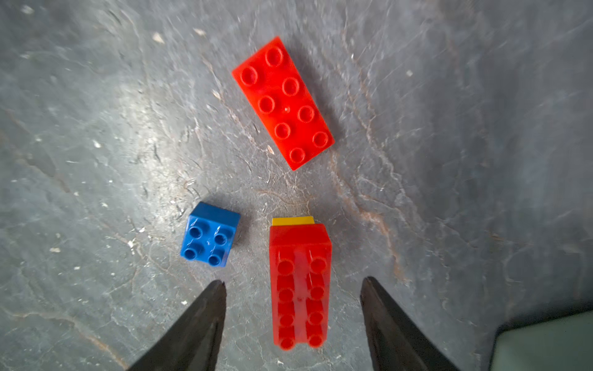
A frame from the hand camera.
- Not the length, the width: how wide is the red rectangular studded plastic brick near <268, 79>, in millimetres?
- A gripper closing on the red rectangular studded plastic brick near <268, 79> needs an opening of about 31 mm.
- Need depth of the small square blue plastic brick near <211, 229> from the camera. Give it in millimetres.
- In camera coordinates, the small square blue plastic brick near <211, 229> has a depth of 139 mm.
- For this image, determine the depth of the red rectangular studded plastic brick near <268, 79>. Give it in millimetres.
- In this image, the depth of the red rectangular studded plastic brick near <268, 79> is roughly 114 mm.
